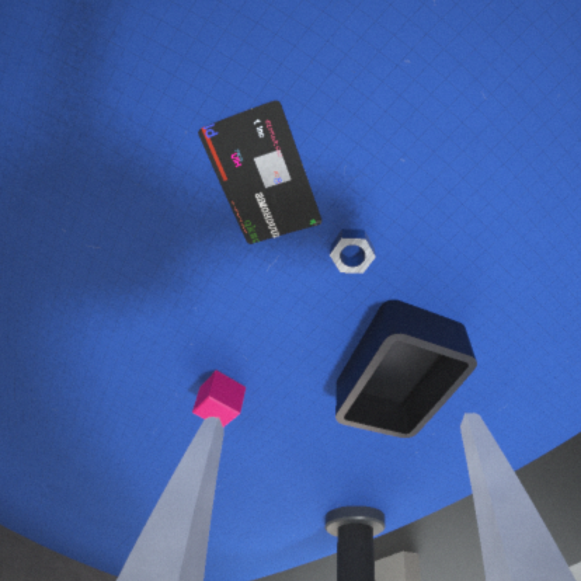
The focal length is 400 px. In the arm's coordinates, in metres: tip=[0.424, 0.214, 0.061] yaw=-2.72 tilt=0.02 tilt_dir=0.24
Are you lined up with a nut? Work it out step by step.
Nut: at (352, 261)
Going straight down, the gripper lands at: (343, 242)
Offset right in the image ~ 0.006 m
Offset up in the image ~ -0.018 m
Image right, in the arm's axes = (cos(yaw), sin(yaw)) = (cos(-2.72), sin(-2.72)) = (-0.912, -0.409)
Image up, in the arm's axes = (-sin(yaw), cos(yaw)) = (0.409, -0.912)
Move = offset right * image right + offset up * image up = 0.006 * (-0.912, -0.409) + (-0.018) * (0.409, -0.912) = (-0.013, 0.014) m
New position = tip + move = (0.424, 0.214) + (-0.013, 0.014) = (0.411, 0.228) m
Distance to move = sqrt((-0.013)**2 + 0.014**2) = 0.019 m
Lined up (within 0.02 m)? 0.019 < 0.02, so yes
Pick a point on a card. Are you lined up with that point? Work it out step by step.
Card: at (261, 173)
Going straight down, the gripper lands at: (343, 242)
Offset right in the image ~ -0.050 m
Offset up in the image ~ 0.044 m
Image right, in the arm's axes = (cos(yaw), sin(yaw)) = (cos(-2.72), sin(-2.72)) = (-0.912, -0.409)
Image up, in the arm's axes = (-sin(yaw), cos(yaw)) = (0.409, -0.912)
Move = offset right * image right + offset up * image up = -0.050 * (-0.912, -0.409) + 0.044 * (0.409, -0.912) = (0.064, -0.020) m
New position = tip + move = (0.424, 0.214) + (0.064, -0.020) = (0.488, 0.194) m
Distance to move = sqrt(0.064**2 + (-0.020)**2) = 0.067 m
Lined up (within 0.02 m)? 0.067 >= 0.02, so no
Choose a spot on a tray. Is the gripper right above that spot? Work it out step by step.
Tray: at (403, 371)
Going straight down, the gripper lands at: (343, 242)
Offset right in the image ~ 0.051 m
Offset up in the image ~ -0.128 m
Image right, in the arm's axes = (cos(yaw), sin(yaw)) = (cos(-2.72), sin(-2.72)) = (-0.912, -0.409)
Image up, in the arm's axes = (-sin(yaw), cos(yaw)) = (0.409, -0.912)
Move = offset right * image right + offset up * image up = 0.051 * (-0.912, -0.409) + (-0.128) * (0.409, -0.912) = (-0.099, 0.096) m
New position = tip + move = (0.424, 0.214) + (-0.099, 0.096) = (0.325, 0.310) m
Distance to move = sqrt((-0.099)**2 + 0.096**2) = 0.138 m
Lined up (within 0.02 m)? 0.138 >= 0.02, so no
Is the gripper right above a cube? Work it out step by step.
Cube: at (219, 397)
Going straight down, the gripper lands at: (343, 242)
Offset right in the image ~ -0.106 m
Offset up in the image ~ -0.137 m
Image right, in the arm's axes = (cos(yaw), sin(yaw)) = (cos(-2.72), sin(-2.72)) = (-0.912, -0.409)
Image up, in the arm's axes = (-sin(yaw), cos(yaw)) = (0.409, -0.912)
Move = offset right * image right + offset up * image up = -0.106 * (-0.912, -0.409) + (-0.137) * (0.409, -0.912) = (0.041, 0.168) m
New position = tip + move = (0.424, 0.214) + (0.041, 0.168) = (0.465, 0.382) m
Distance to move = sqrt(0.041**2 + 0.168**2) = 0.173 m
Lined up (within 0.02 m)? 0.173 >= 0.02, so no
